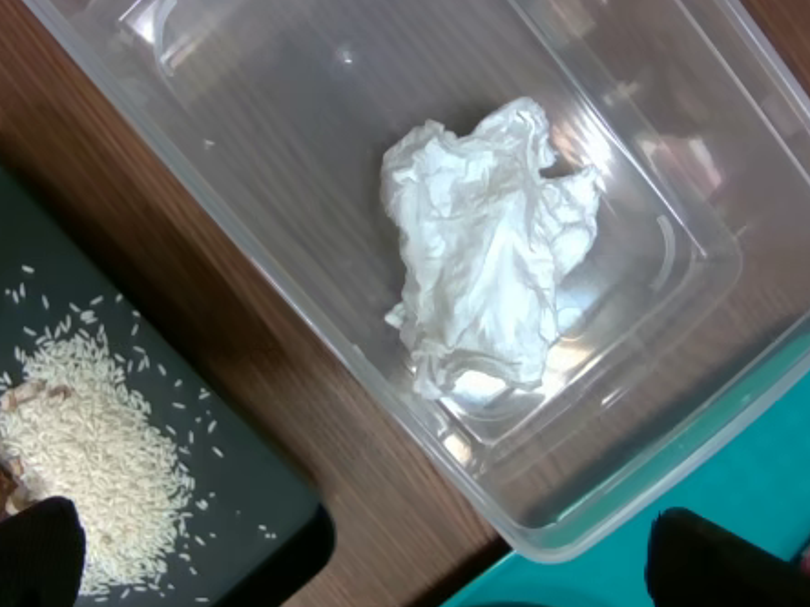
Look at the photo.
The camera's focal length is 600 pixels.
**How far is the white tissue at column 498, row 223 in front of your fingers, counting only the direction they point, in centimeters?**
Approximately 18.2cm.

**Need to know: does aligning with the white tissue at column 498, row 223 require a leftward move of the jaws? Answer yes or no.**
No.

